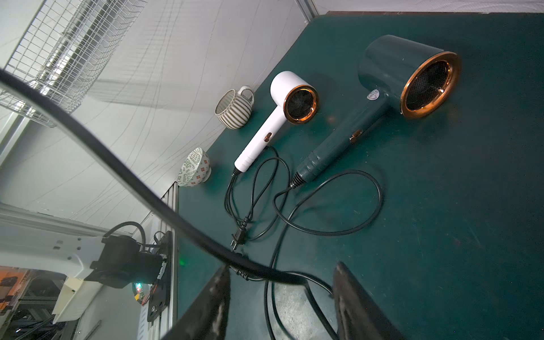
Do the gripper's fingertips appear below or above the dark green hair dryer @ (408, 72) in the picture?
below

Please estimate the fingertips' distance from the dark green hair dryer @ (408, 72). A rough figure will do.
about 0.26 m

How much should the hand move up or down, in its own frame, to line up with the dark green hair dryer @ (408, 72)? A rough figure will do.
up by 0.08 m

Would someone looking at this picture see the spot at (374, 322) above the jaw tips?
no

